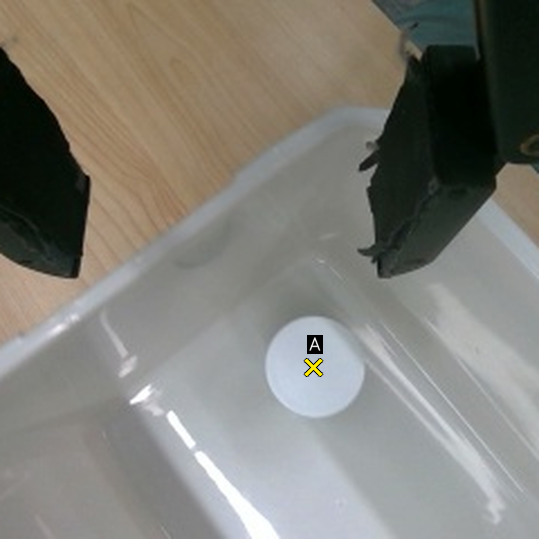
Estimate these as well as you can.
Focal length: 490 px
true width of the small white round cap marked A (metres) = 0.04
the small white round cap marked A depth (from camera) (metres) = 0.20
